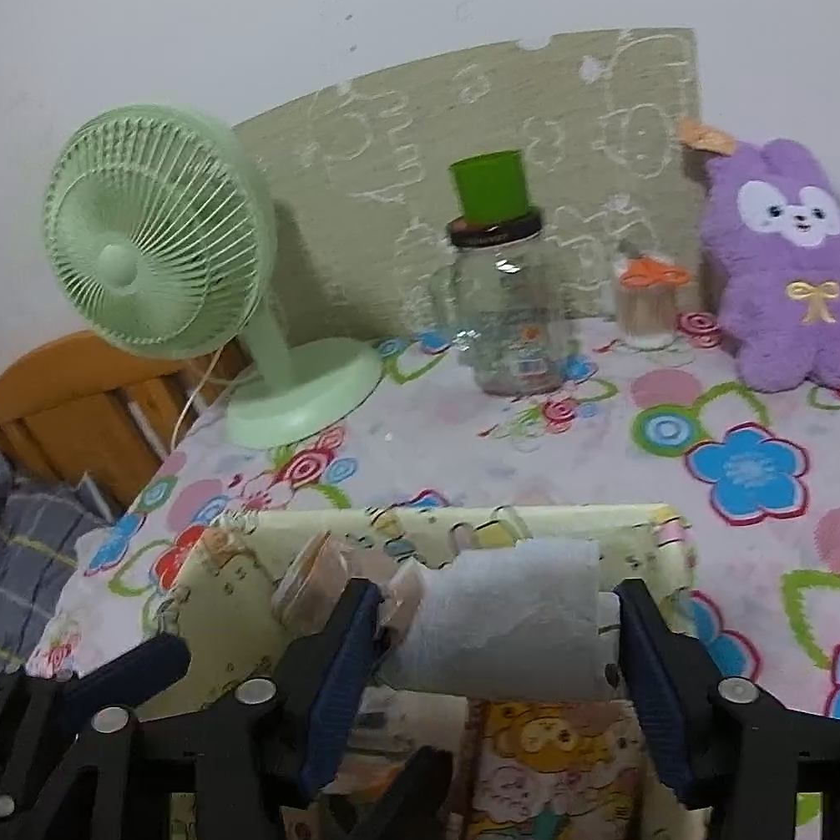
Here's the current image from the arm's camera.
If both were moved onto an empty tray, which would take up more of its surface, the white plastic-bag roll at (519, 621) or the purple plush at (797, 309)?
The purple plush.
Two boxes are each made to snugly fit one item, the purple plush at (797, 309) or the white plastic-bag roll at (519, 621). Which box is made for the purple plush at (797, 309), the smaller box or the bigger box?
The bigger box.
If a radar at the camera scanned the scene, which of the white plastic-bag roll at (519, 621) or the purple plush at (797, 309) would give the shorter echo delay?
The white plastic-bag roll.
If the items were numbered upward starting from the bottom of the picture, which of the purple plush at (797, 309) or the white plastic-bag roll at (519, 621) gets the smaller number?
The white plastic-bag roll.
Someone ordered these by distance from the lens, farthest first: the white plastic-bag roll at (519, 621), then the purple plush at (797, 309). Is that wrong or correct?
Wrong.
If the photo is flipped horizontally, on which side of the purple plush at (797, 309) would the white plastic-bag roll at (519, 621) appear: right or left?
Right.
